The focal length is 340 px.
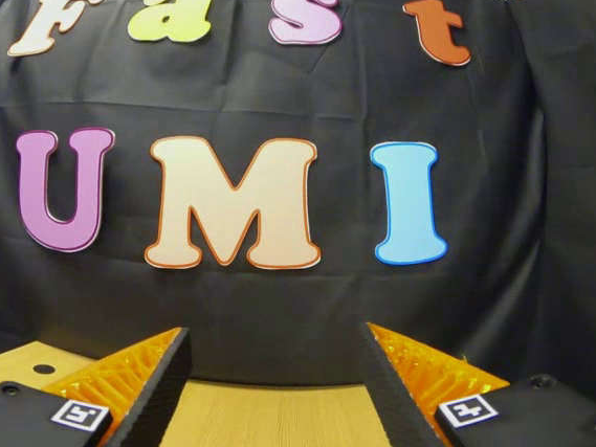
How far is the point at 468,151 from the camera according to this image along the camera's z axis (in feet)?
2.433

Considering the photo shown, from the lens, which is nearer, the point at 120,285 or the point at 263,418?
the point at 263,418

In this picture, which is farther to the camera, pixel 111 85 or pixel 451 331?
pixel 451 331

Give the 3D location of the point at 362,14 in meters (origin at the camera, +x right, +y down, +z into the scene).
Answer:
(0.191, -0.635, 0.727)

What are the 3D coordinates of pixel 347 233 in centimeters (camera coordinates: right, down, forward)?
(10.5, 2.7, 70.3)

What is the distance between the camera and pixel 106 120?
0.620m

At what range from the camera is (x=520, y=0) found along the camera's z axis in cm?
73.3

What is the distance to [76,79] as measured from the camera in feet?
2.002

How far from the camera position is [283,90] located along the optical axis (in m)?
0.696

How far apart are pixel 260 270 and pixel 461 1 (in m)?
1.125

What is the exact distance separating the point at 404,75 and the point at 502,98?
32.0 cm

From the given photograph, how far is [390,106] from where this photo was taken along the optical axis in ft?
2.385

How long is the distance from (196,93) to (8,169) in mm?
530

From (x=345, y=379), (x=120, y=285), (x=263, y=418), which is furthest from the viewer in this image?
(x=345, y=379)

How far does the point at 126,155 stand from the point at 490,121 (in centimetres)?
91.2

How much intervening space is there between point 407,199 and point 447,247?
0.164 meters

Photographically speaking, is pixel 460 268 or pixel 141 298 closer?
pixel 141 298

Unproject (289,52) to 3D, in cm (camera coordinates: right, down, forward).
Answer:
(-1.5, -46.1, 70.2)

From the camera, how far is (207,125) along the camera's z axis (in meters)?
0.660

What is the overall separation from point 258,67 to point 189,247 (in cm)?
48.7

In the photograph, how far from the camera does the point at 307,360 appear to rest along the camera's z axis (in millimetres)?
698

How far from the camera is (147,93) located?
638 millimetres

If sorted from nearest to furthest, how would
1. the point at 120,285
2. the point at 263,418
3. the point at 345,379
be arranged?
the point at 263,418, the point at 120,285, the point at 345,379
